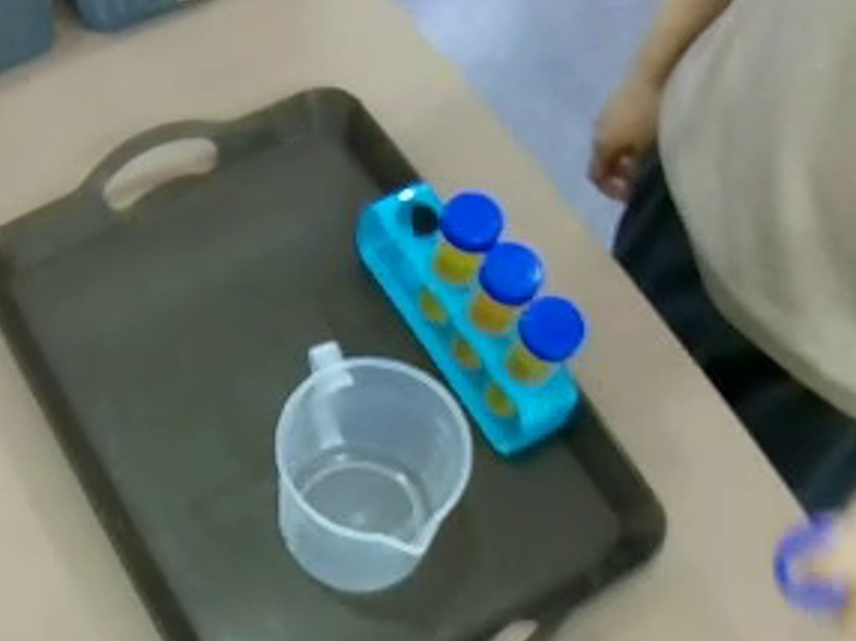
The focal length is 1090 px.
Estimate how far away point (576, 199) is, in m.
1.82
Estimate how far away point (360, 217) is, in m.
0.71
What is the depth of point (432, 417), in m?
0.55
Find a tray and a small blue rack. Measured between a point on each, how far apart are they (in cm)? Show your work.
Tray: pixel (166, 313), depth ≈ 68.4 cm
Small blue rack: pixel (399, 253), depth ≈ 64.3 cm
Offset across the image ≈ 14.7 cm
Depth offset = 68.4 - 64.3 = 4.1 cm
Straight-line distance = sqrt(offset across the image^2 + depth offset^2) = sqrt(14.7^2 + 4.1^2) = 15.3 cm
